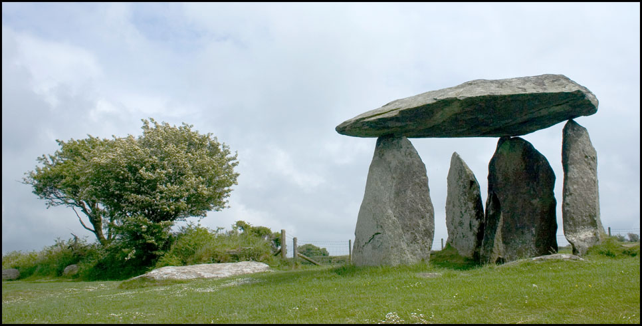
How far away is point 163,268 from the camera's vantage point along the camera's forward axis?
2156 cm

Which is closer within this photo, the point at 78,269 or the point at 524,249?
the point at 524,249

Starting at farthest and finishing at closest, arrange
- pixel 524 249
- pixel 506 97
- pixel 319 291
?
pixel 524 249 > pixel 506 97 > pixel 319 291

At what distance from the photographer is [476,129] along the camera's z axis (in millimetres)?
18828

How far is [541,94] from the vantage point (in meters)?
16.1

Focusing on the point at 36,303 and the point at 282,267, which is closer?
the point at 36,303

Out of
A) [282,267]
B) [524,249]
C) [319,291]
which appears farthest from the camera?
[282,267]

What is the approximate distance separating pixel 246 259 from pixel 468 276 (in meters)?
16.4

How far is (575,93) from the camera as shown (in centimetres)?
1625

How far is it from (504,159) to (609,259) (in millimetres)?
6106

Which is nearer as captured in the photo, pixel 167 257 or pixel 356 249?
pixel 356 249

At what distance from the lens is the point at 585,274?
1281cm

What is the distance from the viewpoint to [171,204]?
27875 mm

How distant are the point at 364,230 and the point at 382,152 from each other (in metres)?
2.85

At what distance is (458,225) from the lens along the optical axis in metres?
19.9

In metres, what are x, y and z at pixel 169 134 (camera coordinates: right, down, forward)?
(-9.03, -1.73, 30.19)

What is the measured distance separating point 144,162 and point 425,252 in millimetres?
17797

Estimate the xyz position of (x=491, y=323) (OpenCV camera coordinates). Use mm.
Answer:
(2995, 2809, 8883)

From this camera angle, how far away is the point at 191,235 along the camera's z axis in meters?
28.5

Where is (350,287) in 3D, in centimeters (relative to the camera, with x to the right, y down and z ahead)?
(78, 328, 1330)

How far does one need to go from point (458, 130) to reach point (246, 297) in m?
10.3

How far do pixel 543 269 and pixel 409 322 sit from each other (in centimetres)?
688

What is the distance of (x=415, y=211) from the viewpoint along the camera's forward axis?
56.2ft
